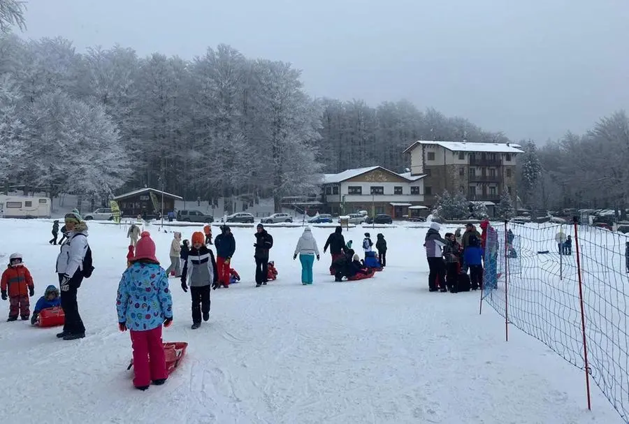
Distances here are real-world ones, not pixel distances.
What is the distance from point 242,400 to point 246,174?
53.2 meters

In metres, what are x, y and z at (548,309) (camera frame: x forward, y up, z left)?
(9.60, -1.95, -4.67)

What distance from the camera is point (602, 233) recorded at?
770 cm

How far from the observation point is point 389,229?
3797cm

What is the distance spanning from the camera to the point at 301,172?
56.4 metres

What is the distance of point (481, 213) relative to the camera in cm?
5403

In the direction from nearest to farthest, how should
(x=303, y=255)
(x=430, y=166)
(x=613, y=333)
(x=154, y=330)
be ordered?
(x=154, y=330)
(x=613, y=333)
(x=303, y=255)
(x=430, y=166)

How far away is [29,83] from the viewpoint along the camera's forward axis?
57750 mm

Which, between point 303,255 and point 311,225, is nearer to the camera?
point 303,255

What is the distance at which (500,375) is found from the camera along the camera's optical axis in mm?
5586

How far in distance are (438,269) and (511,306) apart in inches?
93.5

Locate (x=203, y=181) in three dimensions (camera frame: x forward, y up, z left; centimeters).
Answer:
(5906, 368, 1364)

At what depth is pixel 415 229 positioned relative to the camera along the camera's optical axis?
37.8 meters

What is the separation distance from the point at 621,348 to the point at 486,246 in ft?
15.0

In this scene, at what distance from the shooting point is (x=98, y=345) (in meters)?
6.98

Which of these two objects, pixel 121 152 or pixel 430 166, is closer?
pixel 121 152

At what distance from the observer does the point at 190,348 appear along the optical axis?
681 centimetres

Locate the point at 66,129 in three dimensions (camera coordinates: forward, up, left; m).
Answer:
(51.78, 8.85, 26.59)

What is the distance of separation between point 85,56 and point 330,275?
62047mm

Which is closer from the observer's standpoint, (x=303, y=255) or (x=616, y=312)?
(x=616, y=312)

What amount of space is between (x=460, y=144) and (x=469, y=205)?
56.6ft

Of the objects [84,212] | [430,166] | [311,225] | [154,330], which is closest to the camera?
[154,330]

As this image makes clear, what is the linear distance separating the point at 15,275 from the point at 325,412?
684 centimetres
